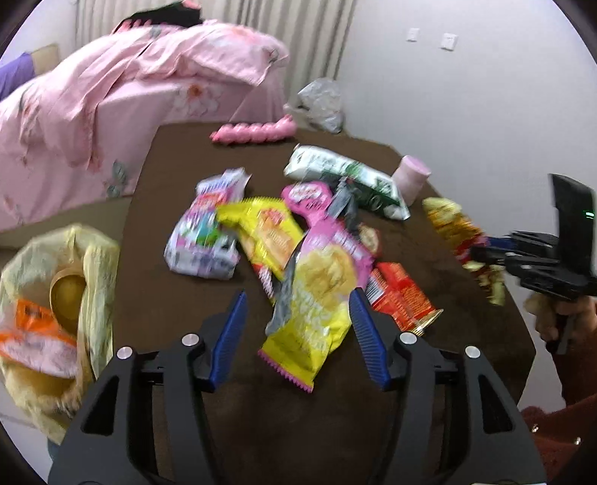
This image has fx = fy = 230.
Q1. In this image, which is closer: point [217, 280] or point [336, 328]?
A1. Point [336, 328]

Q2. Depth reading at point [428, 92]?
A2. 31.6 inches

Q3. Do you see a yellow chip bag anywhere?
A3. Yes

